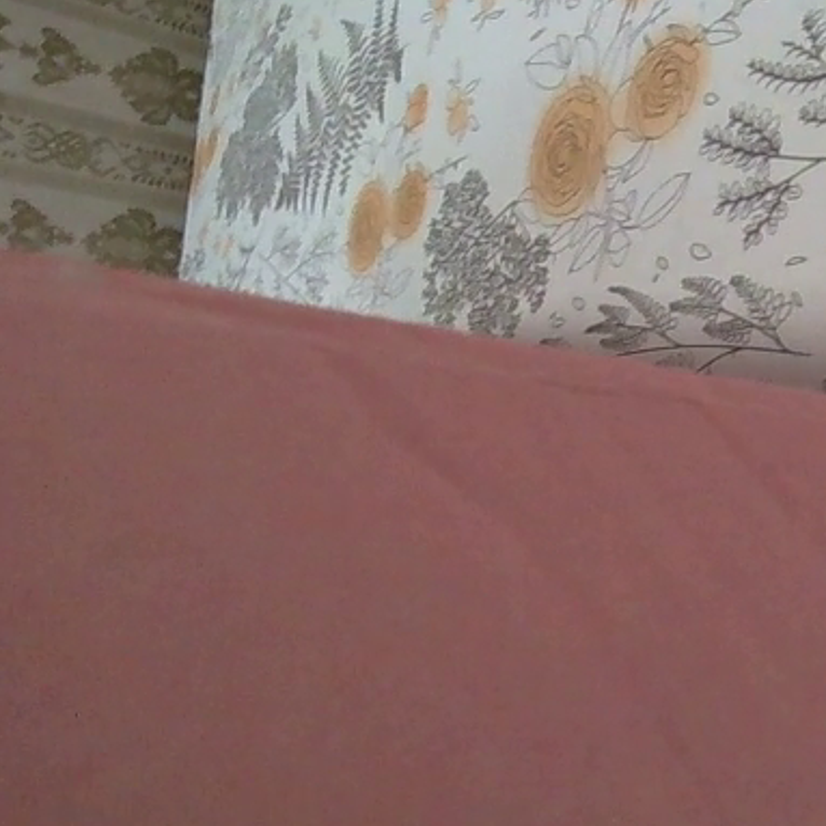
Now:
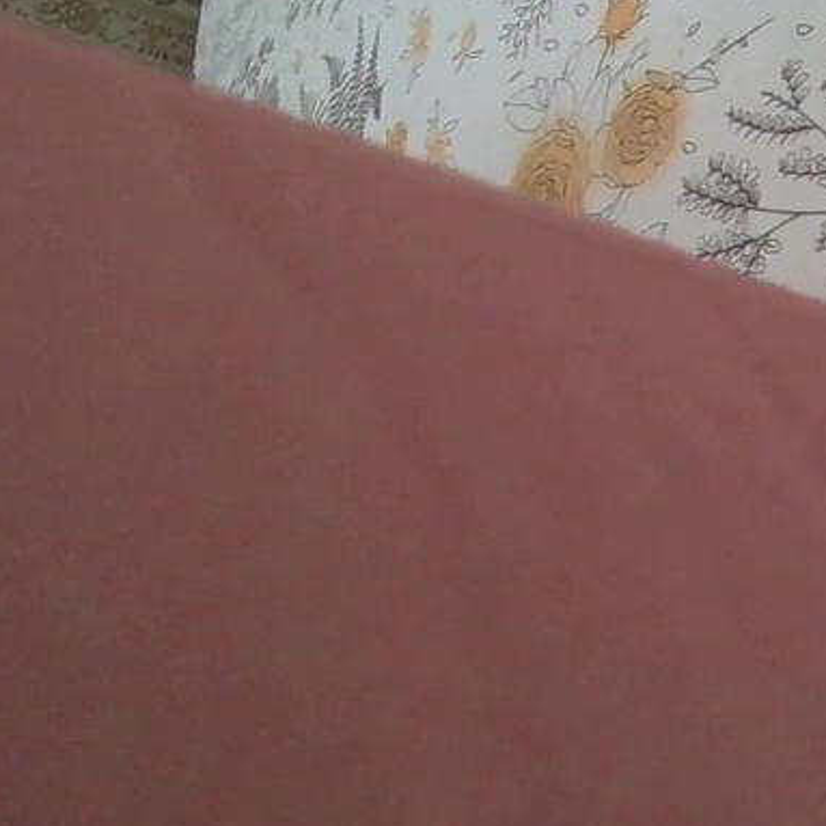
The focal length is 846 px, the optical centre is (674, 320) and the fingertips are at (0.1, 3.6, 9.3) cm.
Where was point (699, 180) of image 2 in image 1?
[721, 130]
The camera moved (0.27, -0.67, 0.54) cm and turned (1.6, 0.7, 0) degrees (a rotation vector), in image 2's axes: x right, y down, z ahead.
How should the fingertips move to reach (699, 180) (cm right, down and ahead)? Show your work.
In image 1: (721, 130)
Lens distortion: small
Corrected for the turn = (721, 130) rotated by (-1.6, -0.7, 0) degrees = (710, 155)
Parallax in y = 155 - 180 = -25 px
Pixels from centre = 155 - 320 = -165 px
Depth = (focal length * move down - pixels from centre * move ahead) / parallax = (846 * (-0.67) - (-165) * 0.54) / (-25) = (-566.82 - (-89.1)) / (-25) = -477.72 / (-25) = 19.1 cm
Right of the camera = (x - centre x) * depth / focal length = (699 - 674) * 19.1 / 846 = 0.6 cm
Down from the camera = (y - centre y) * depth / focal length = (180 - 320) * 19.1 / 846 = -3.2 cm
From the fingertips = (right, down, depth) - fingertips = (0.6, -3.2, 19.1) - (0.1, 3.6, 9.3) = (0.5, -6.8, 9.8) cm
Between the fingers? no
